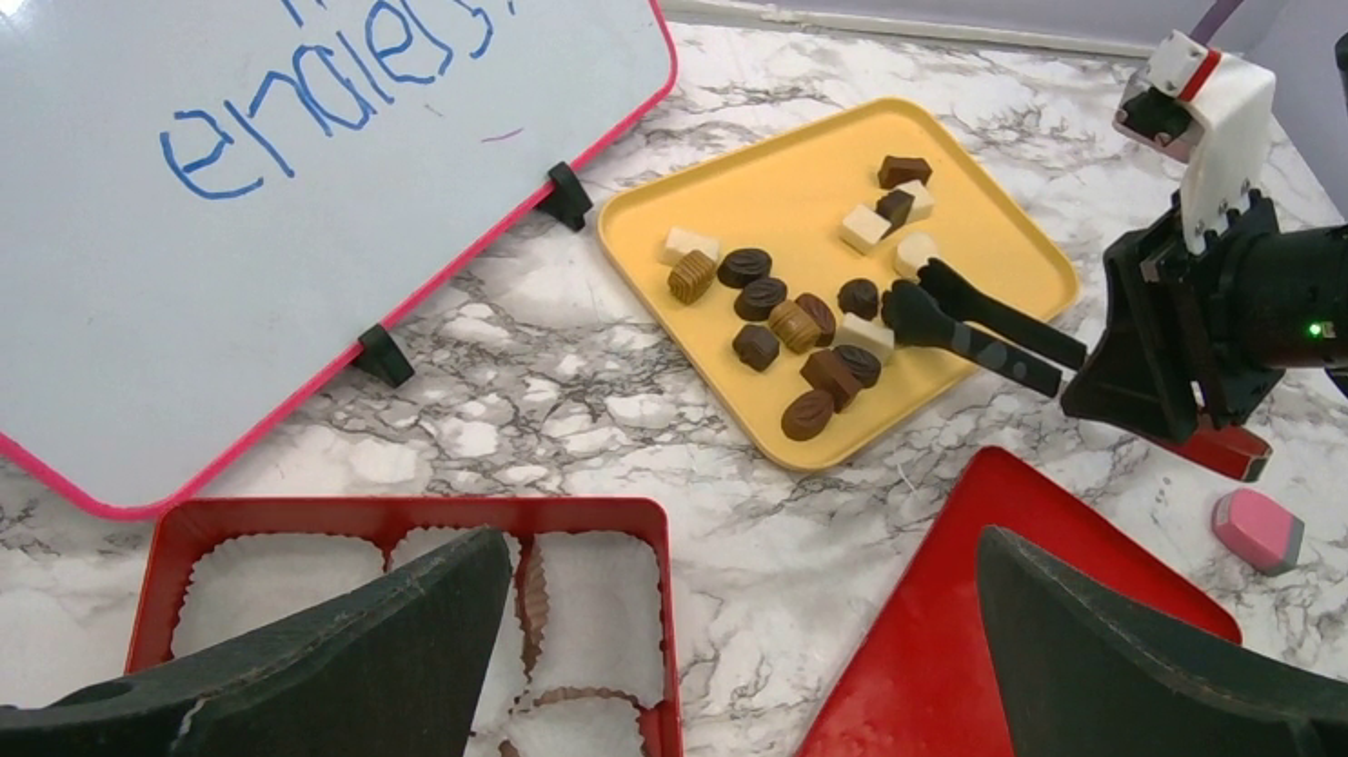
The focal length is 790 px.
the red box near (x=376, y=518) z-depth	345 millimetres
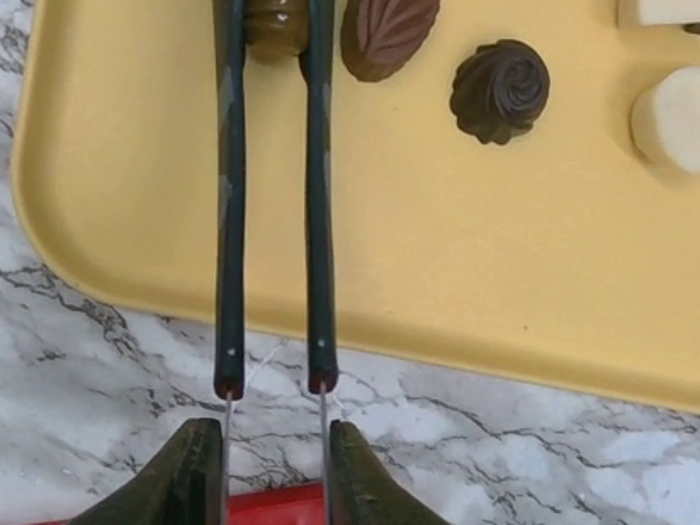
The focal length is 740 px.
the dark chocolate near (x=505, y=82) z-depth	207 millimetres
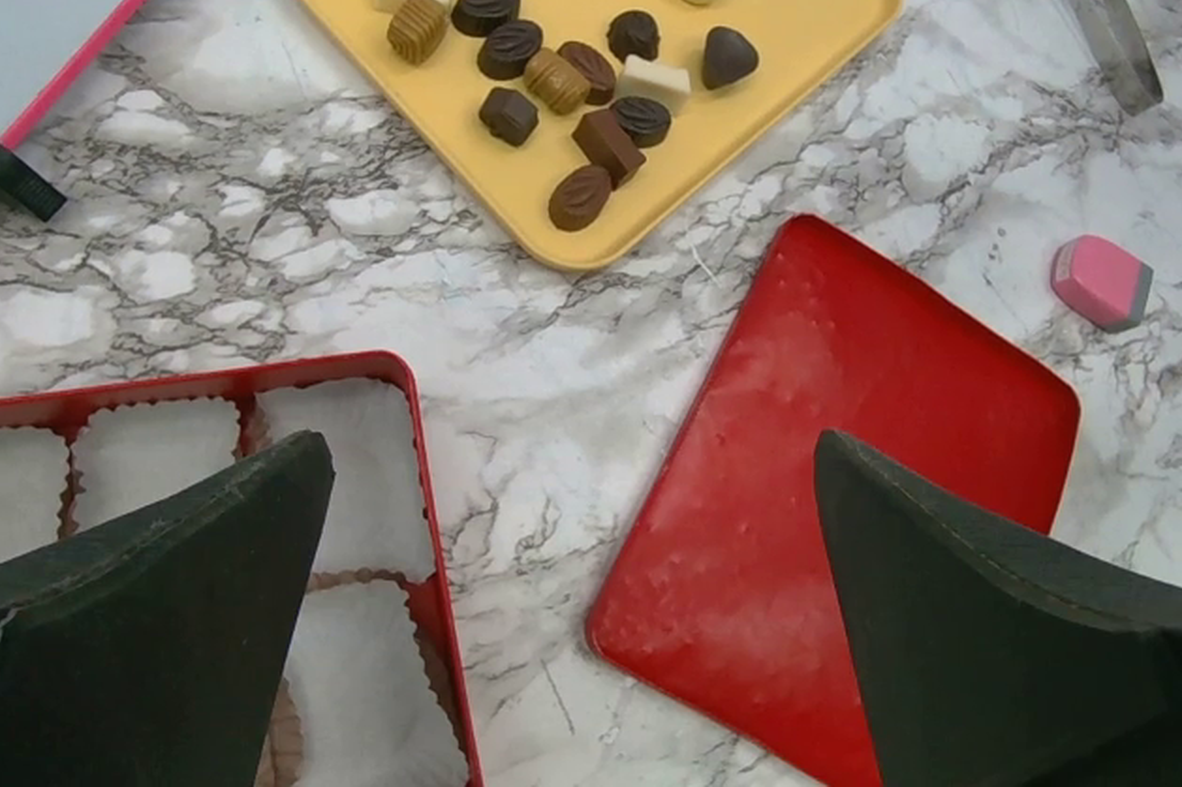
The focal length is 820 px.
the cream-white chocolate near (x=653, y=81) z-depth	410 millimetres
